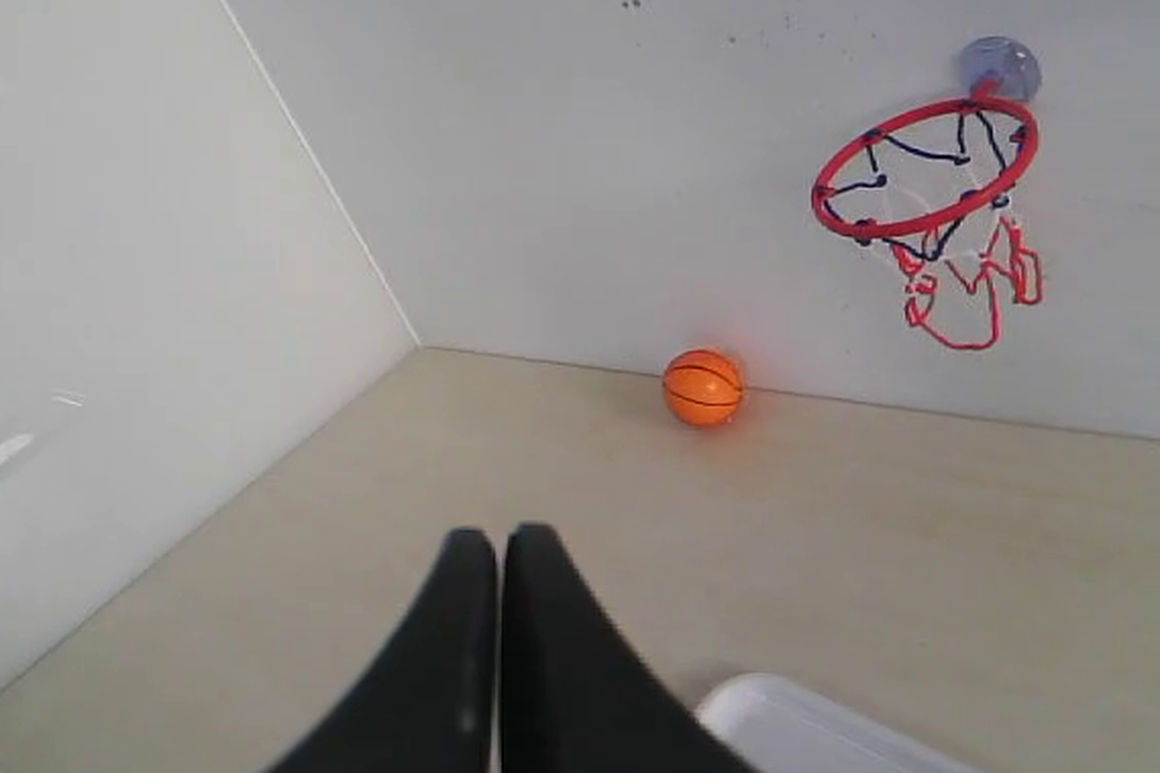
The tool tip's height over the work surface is 35.1 centimeters.
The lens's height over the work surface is 42.2 centimeters.
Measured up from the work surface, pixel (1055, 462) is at 0.0 centimeters.
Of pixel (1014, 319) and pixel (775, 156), pixel (775, 156) is higher.
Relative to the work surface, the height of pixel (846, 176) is 21.5 centimeters.
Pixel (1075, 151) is 18.7 centimeters above the work surface.
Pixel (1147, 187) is 16.5 centimeters above the work surface.
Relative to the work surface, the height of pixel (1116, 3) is 25.9 centimeters.
